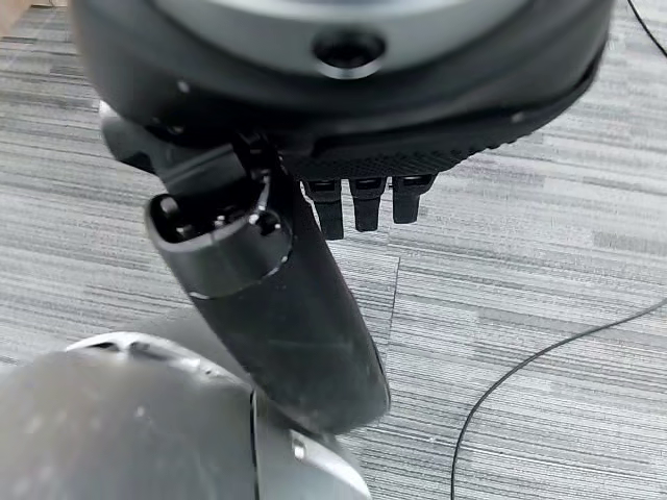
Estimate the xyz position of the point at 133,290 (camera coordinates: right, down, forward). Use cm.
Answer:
(-41.2, 6.2, 65.0)

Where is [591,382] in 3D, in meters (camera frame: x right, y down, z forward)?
(0.439, 0.209, 0.533)

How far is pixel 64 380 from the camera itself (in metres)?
0.162

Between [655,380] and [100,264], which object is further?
[100,264]

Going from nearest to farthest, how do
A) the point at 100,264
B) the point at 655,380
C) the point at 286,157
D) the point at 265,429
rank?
the point at 286,157
the point at 265,429
the point at 655,380
the point at 100,264

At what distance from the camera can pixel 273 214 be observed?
0.220 feet

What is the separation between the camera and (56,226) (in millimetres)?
704

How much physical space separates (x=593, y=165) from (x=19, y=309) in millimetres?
1218

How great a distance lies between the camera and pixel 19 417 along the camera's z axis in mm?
136

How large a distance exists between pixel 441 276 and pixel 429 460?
0.316 m

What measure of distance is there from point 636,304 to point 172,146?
75.4 centimetres

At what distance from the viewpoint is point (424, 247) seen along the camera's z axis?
604mm

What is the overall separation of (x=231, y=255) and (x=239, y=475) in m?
0.085

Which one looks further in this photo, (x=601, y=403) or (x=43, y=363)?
(x=601, y=403)

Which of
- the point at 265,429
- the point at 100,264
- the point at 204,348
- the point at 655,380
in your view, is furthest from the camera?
the point at 100,264

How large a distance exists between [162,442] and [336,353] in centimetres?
6.8

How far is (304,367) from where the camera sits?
0.095m

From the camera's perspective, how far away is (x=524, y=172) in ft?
2.034

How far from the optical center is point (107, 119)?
0.198 ft

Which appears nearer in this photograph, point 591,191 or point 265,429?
point 265,429

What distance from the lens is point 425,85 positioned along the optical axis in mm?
51

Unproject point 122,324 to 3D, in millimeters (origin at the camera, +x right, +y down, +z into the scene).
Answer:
(-426, 131, 636)

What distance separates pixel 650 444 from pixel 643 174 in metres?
0.483
